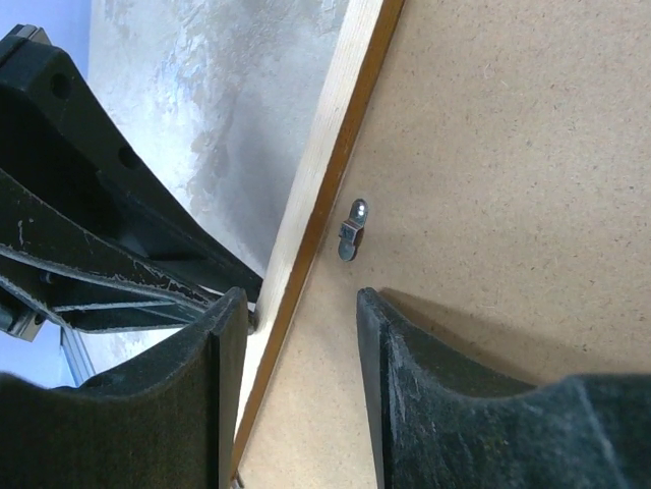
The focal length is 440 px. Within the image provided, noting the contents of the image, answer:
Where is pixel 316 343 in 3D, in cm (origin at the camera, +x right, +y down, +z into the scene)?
(-0.4, 4.0, 17.7)

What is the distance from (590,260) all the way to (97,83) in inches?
17.66

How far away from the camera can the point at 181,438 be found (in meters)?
0.071

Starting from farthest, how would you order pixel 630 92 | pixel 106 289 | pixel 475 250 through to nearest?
pixel 106 289 > pixel 475 250 > pixel 630 92

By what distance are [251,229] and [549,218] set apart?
5.79 inches

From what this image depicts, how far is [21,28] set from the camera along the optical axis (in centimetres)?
14.2

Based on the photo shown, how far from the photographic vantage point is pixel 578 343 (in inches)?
4.33

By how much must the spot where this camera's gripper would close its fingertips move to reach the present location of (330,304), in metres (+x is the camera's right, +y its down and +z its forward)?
(0.009, 0.005, 0.020)

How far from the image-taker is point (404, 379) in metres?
0.081

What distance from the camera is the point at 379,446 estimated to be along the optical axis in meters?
0.109

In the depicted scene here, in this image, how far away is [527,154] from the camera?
0.368ft

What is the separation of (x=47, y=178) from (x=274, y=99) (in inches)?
3.96

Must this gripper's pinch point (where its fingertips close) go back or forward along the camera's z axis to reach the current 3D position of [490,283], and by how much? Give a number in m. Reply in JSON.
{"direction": "back", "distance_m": 0.026}

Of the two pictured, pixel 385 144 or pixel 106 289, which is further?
pixel 106 289

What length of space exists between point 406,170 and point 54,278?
138 millimetres

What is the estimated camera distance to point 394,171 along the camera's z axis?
0.143m

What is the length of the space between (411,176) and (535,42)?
47mm

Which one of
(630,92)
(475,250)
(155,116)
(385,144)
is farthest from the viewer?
(155,116)

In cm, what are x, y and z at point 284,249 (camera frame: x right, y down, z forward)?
(-1.7, 0.2, 17.4)

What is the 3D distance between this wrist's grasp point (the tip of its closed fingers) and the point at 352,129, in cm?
5.9

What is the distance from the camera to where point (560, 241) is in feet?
0.357

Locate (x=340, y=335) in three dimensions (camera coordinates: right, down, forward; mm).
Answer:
(5, 34, 166)

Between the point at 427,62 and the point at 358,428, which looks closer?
the point at 427,62

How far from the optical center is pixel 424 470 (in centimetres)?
6.9

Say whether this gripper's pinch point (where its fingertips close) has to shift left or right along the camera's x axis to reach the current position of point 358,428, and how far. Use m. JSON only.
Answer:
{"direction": "right", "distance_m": 0.020}

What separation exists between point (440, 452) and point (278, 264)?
12.4cm

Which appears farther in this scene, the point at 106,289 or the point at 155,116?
the point at 155,116
